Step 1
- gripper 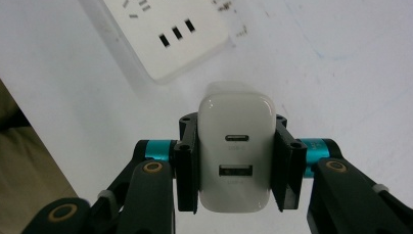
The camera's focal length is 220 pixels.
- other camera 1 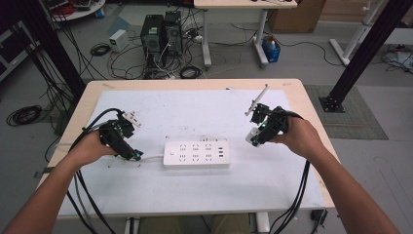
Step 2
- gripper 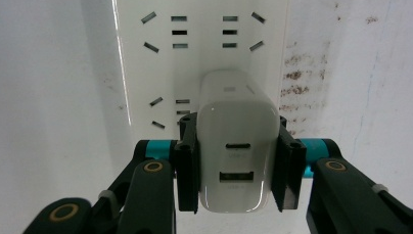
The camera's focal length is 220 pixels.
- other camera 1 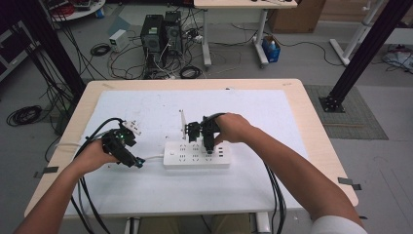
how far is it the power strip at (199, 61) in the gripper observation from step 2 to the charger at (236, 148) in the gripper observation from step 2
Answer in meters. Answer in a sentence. The distance is about 0.055 m.
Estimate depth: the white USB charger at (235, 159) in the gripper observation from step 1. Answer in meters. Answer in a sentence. The depth is 0.090 m.
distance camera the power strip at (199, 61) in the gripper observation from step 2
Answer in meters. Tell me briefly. Maybe 0.115 m.
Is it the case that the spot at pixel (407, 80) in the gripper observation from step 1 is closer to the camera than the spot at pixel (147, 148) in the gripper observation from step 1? No.
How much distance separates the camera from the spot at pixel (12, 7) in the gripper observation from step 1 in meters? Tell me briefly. Roughly 0.225 m from the viewpoint.
